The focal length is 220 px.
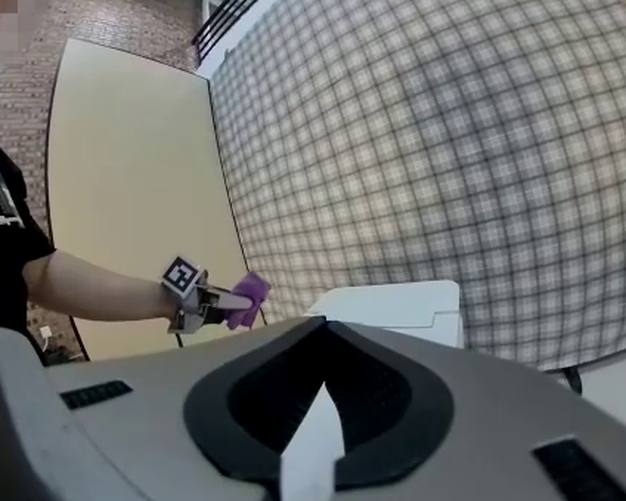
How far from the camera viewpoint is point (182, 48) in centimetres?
213.5

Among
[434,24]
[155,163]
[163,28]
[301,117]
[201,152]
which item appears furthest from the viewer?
[163,28]

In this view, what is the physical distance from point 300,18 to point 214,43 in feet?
8.227

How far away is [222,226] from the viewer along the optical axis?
46.59 inches

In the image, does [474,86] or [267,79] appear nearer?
[474,86]

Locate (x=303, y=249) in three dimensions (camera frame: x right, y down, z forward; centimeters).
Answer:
(-4.1, -0.5, 94.3)

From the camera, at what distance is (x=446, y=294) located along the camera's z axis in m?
0.467

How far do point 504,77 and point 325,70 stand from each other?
0.592 meters

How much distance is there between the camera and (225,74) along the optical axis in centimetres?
99.5

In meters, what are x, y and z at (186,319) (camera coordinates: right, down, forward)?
(-0.245, 0.140, 0.411)

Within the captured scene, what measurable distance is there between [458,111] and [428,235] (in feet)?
1.233

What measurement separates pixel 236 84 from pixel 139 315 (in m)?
1.148

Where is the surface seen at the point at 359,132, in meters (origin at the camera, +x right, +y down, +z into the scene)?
(0.149, -0.383, 0.647)

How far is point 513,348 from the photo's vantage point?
55.2 cm

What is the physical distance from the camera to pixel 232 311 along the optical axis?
0.464 meters

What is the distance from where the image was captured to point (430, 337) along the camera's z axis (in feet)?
1.215

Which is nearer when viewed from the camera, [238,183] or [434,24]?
[434,24]

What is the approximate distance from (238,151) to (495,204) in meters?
1.142

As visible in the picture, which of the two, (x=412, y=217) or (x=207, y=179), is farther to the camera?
(x=207, y=179)

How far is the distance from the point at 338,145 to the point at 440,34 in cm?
49.1

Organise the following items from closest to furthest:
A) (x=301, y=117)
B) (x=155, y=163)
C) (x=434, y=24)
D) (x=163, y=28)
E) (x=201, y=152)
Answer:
(x=434, y=24), (x=301, y=117), (x=155, y=163), (x=201, y=152), (x=163, y=28)

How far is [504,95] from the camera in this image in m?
0.376

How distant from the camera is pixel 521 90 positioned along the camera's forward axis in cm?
34.4
